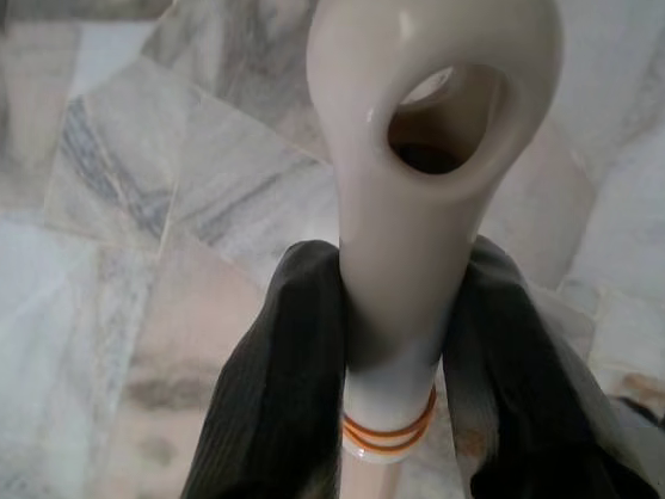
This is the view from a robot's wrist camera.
<question>What depth would a depth sensor at the camera report for pixel x=244, y=295 (inches)? No need to be exact.</question>
<answer>About 28 inches</answer>
<question>Estimate how far from the lens pixel x=5, y=246 is. (in inches) No need to be exact.</question>
<answer>About 32 inches</answer>
<question>how far pixel x=5, y=246 from pixel x=561, y=137
(in inches) No need to be exact.</question>
<answer>About 34 inches</answer>
<question>Of the two, pixel x=539, y=266 and pixel x=225, y=102, which one is farther back?</question>
<answer>Pixel x=225, y=102</answer>
<question>Estimate depth: pixel x=250, y=115. (in inches) No need to be exact.</question>
<answer>About 29 inches</answer>
<question>closer one? pixel x=48, y=124 / pixel x=561, y=137</question>
<answer>Pixel x=561, y=137</answer>
<question>In the actual world, pixel x=48, y=124 is how far from pixel x=539, y=266 (inches)? No need to be exact.</question>
<answer>About 32 inches</answer>
